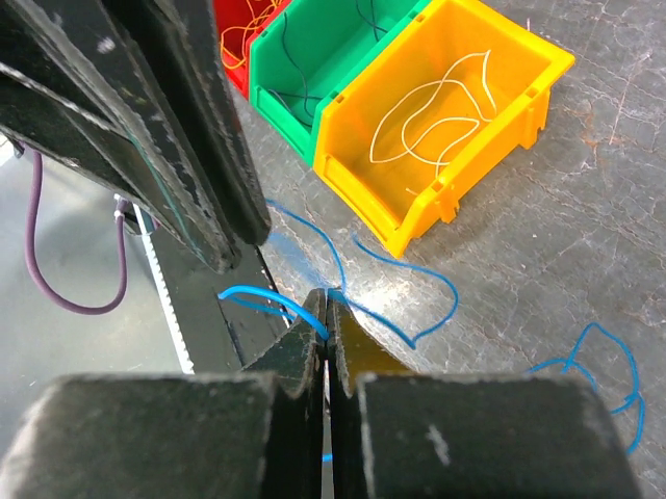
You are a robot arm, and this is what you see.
Tell me how far into the scene the surface at 338,130 sits, measured from the camera. Use centimetres. Round it.
Estimated at 34 cm.
Tell me how far into the scene the surface at 118,227 sits, measured from the camera. Use centimetres. Round it.
Estimated at 50 cm.
Tell me how far into the scene the surface at 105,52 sits, measured from the camera. Use centimetres. Round it.
Estimated at 7 cm.
Tell me how far into the scene the surface at 352,357 sits, measured from the camera. Use centimetres. Round it.
Estimated at 9 cm.
Tell me how far into the scene the surface at 631,227 sits, measured from the camera. Use centimetres. Round it.
Estimated at 30 cm.
Tell me how far into the scene the surface at 93,230 sits, measured from the camera. Use centimetres. Round it.
Estimated at 53 cm.
